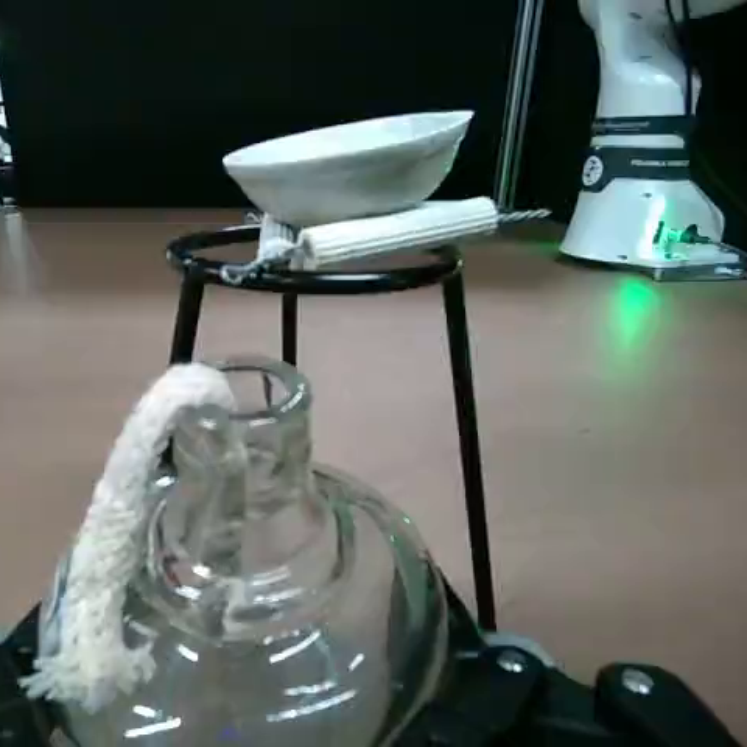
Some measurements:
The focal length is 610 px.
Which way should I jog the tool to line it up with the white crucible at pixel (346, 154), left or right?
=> right
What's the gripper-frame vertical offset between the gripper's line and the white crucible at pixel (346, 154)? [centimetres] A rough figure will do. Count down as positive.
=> -10
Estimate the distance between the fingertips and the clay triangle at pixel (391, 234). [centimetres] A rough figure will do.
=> 9
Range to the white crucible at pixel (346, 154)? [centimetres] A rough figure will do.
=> 14
